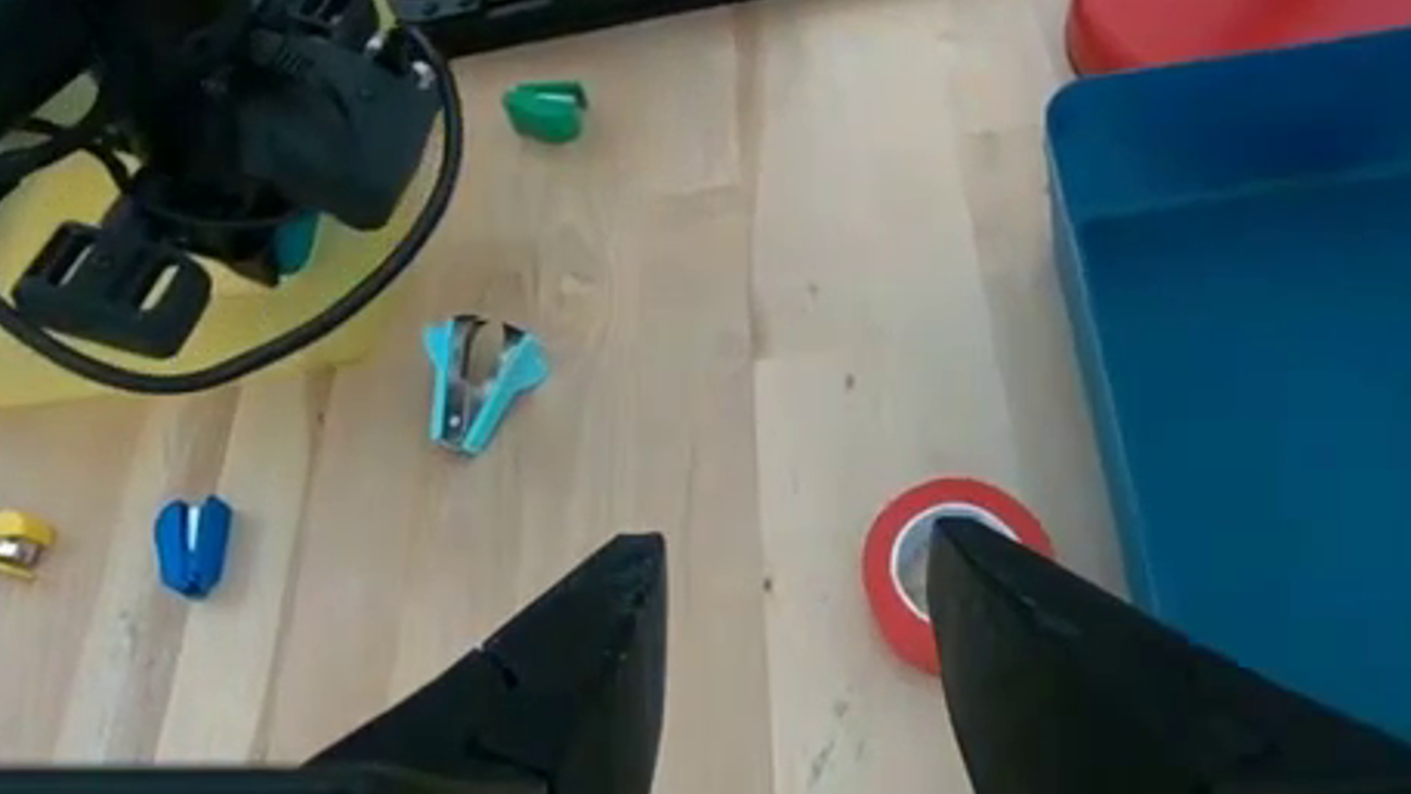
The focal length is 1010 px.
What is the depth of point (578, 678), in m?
0.069
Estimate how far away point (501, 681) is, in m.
0.069
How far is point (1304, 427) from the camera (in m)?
0.340
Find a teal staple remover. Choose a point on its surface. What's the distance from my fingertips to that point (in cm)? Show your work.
Where the fingertips would meet: at (795, 557), depth ~ 10.9 cm
Teal staple remover: at (470, 397), depth ~ 41.1 cm
Ahead = object depth - fingertip depth = 41.1 - 10.9 = 30.2 cm
Right of the fingertips ~ -10.3 cm
Down from the fingertips ~ -1.4 cm
Straight-line distance = sqrt(ahead**2 + right**2 + down**2) = sqrt(30.2**2 + (-10.3)**2 + (-1.4)**2) = 31.9 cm
